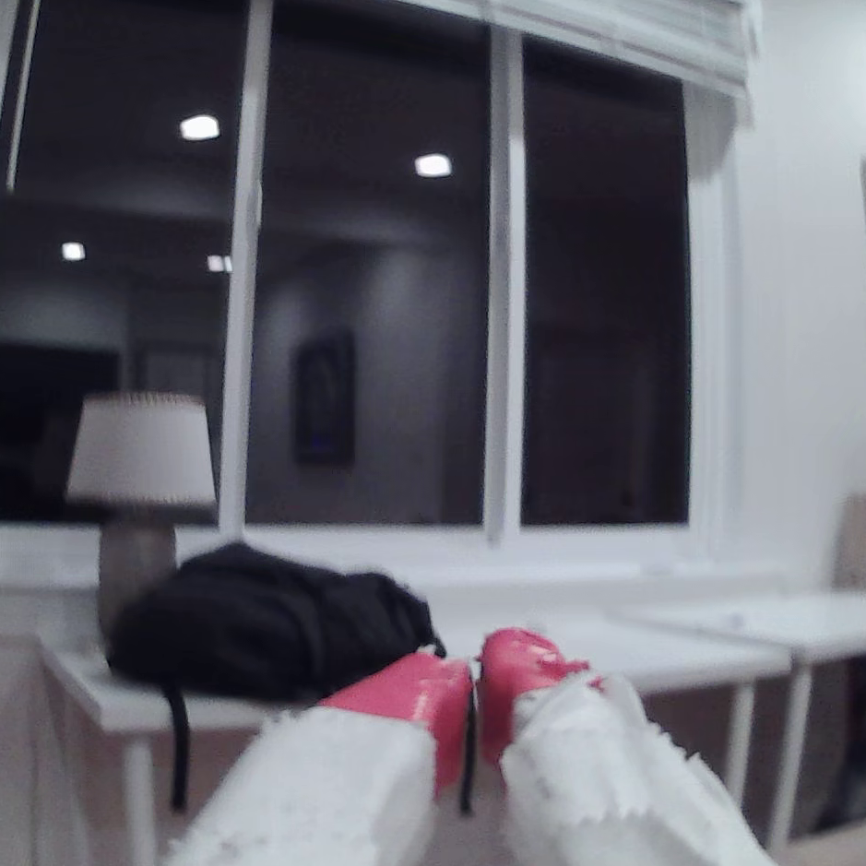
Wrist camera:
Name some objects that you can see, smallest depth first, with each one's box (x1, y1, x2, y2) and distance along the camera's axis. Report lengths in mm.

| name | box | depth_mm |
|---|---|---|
| table lamp | [66, 393, 216, 645] | 1396 |
| painting | [292, 331, 356, 467] | 1862 |

